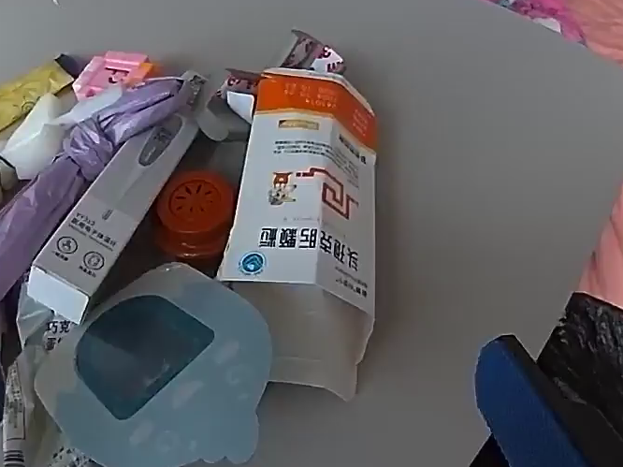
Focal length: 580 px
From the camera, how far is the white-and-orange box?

21.7 cm

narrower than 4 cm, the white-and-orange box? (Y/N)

N

